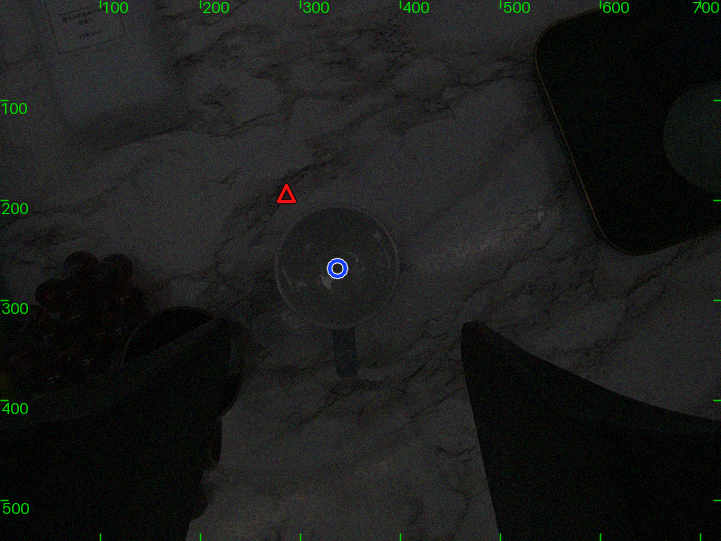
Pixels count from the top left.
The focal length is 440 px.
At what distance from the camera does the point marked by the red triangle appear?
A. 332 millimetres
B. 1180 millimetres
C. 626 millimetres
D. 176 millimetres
A
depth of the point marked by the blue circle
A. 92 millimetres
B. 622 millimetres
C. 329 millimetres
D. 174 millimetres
C
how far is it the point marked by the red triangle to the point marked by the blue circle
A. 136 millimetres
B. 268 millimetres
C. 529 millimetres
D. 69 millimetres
D
